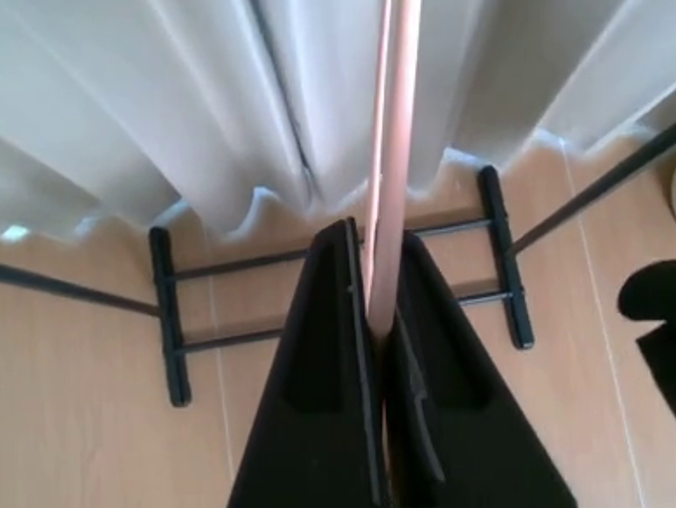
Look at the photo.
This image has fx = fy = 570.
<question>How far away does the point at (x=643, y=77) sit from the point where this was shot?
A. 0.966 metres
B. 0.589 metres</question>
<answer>A</answer>
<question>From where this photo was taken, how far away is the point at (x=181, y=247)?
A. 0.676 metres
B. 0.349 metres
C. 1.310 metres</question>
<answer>C</answer>
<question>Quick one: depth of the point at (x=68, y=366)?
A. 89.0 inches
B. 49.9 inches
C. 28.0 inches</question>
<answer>B</answer>
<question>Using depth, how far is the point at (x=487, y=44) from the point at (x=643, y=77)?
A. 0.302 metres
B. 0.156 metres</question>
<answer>A</answer>
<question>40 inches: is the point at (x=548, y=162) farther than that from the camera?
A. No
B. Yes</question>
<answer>B</answer>
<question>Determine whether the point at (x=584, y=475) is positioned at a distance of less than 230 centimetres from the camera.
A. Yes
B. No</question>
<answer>A</answer>
